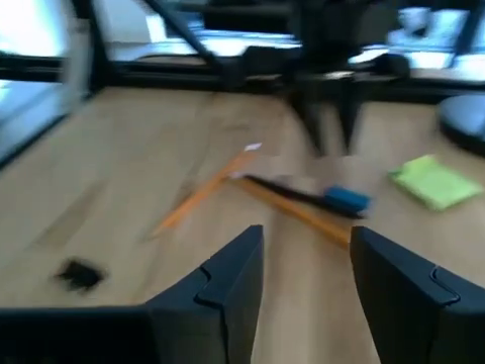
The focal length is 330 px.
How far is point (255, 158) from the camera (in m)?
0.418
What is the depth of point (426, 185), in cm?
37.7
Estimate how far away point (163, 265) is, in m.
0.286
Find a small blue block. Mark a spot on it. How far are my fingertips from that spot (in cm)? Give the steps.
Where the fingertips would meet: at (313, 238), depth ≈ 10.9 cm
Small blue block: at (346, 198), depth ≈ 35.3 cm
Forward = object depth − fingertip depth = 35.3 − 10.9 = 24.4 cm
Right of the fingertips ≈ 5.9 cm
Down from the fingertips ≈ -0.1 cm
Total distance = √(forward² + right² + down²) = √(24.4² + 5.9² + (-0.1)²) = 25.1 cm
